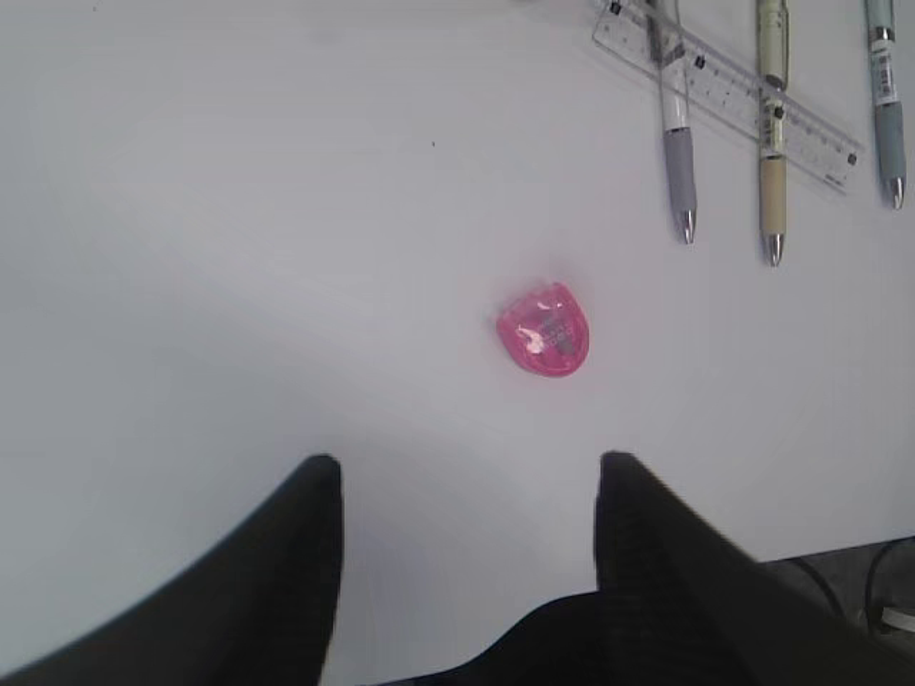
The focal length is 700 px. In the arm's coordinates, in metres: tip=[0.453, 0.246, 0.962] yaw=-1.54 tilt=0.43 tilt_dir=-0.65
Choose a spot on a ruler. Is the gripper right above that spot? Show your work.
Ruler: at (729, 87)
Spot straight below the gripper: (341, 375)
Gap right in the picture ≈ 0.192 m
Gap up in the picture ≈ 0.139 m
Picture right, in the arm's axes = (cos(yaw), sin(yaw)) = (cos(-1.54), sin(-1.54)) = (0.031, -1.000)
Picture up, in the arm's axes = (-sin(yaw), cos(yaw)) = (1.000, 0.031)
Move = gap right × picture right + gap up × picture up = 0.192 × (0.031, -1.000) + 0.139 × (1.000, 0.031) = (0.145, -0.188) m
Goal = tip + move = (0.453, 0.246) + (0.145, -0.188) = (0.598, 0.058) m
Length of the move = √(0.145² + (-0.188)²) = 0.237 m
Lined up (within 0.02 m)? 0.237 ≥ 0.02, so no
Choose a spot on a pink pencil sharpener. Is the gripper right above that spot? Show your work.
Pink pencil sharpener: at (543, 330)
Spot straight below the gripper: (341, 375)
Gap right in the picture ≈ 0.090 m
Gap up in the picture ≈ 0.019 m
Picture right, in the arm's axes = (cos(yaw), sin(yaw)) = (cos(-1.54), sin(-1.54)) = (0.031, -1.000)
Picture up, in the arm's axes = (-sin(yaw), cos(yaw)) = (1.000, 0.031)
Move = gap right × picture right + gap up × picture up = 0.090 × (0.031, -1.000) + 0.019 × (1.000, 0.031) = (0.022, -0.089) m
Goal = tip + move = (0.453, 0.246) + (0.022, -0.089) = (0.475, 0.157) m
Length of the move = √(0.022² + (-0.089)²) = 0.092 m
Lined up (within 0.02 m)? 0.092 ≥ 0.02, so no
